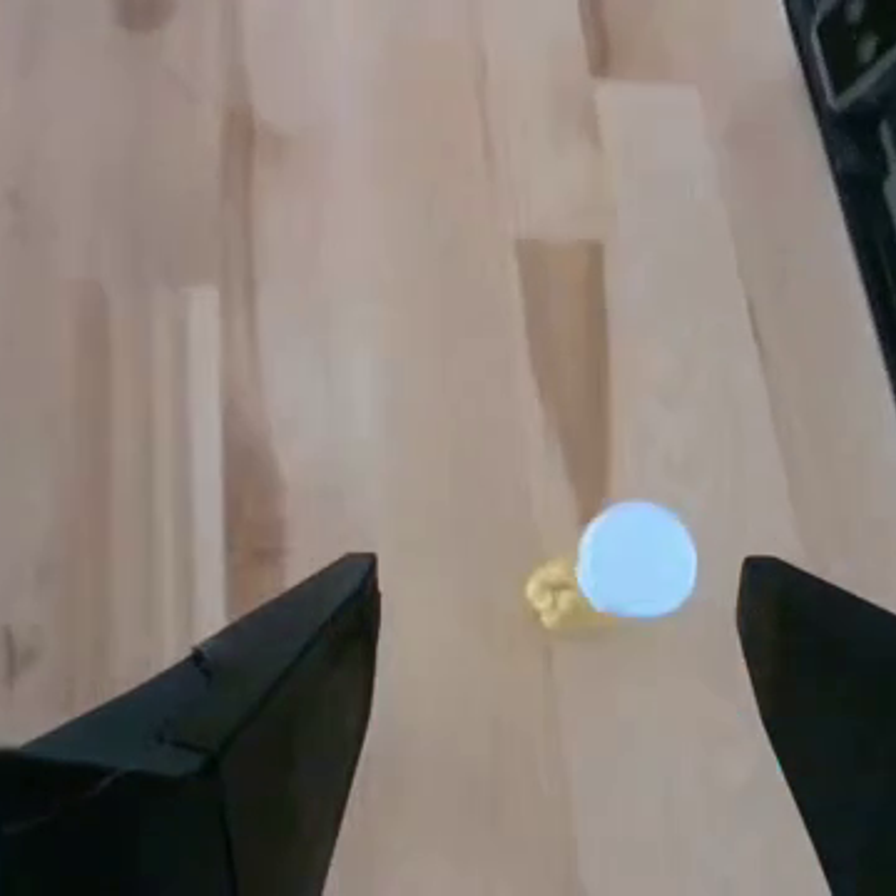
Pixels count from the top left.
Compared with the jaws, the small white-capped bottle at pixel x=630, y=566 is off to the right.
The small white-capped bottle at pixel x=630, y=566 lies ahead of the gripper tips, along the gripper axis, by six centimetres.
